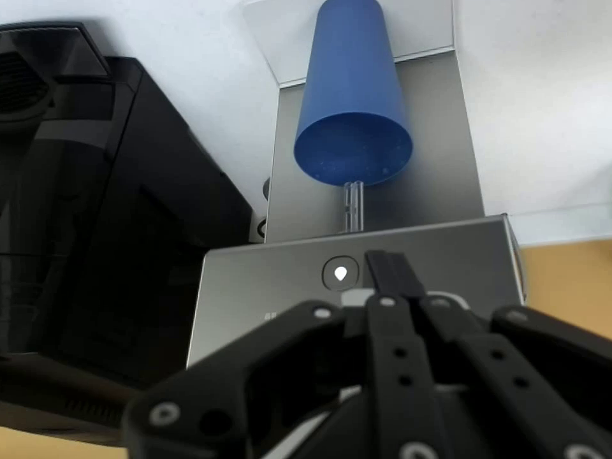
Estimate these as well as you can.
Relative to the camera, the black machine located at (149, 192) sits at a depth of 48cm.
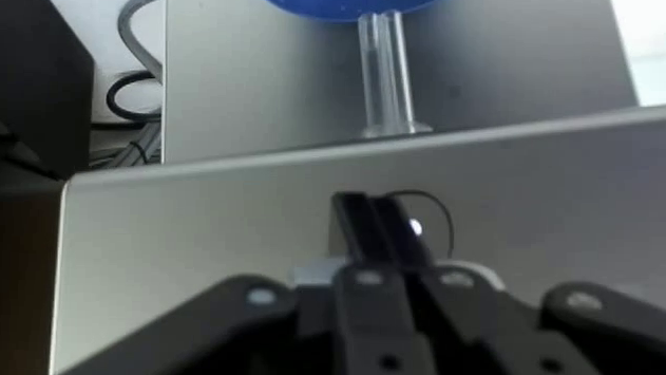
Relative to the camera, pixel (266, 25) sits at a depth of 32cm.
